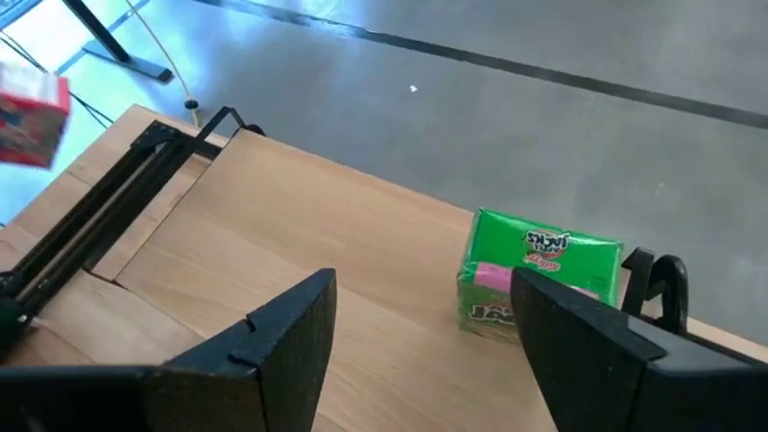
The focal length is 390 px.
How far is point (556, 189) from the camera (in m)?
1.480
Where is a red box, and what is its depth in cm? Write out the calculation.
Location: (33, 90)
Endpoints: (34, 70), (34, 165)
Size in the image = 165 − 70 = 95 px
Actual size ≈ 7.7 cm
Depth = focal length × actual size / size in the image = 390 × 7.7 / 95 = 31.6 cm
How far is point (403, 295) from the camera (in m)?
0.311
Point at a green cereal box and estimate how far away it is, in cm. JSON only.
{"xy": [513, 241], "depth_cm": 18.9}
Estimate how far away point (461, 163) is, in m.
1.603
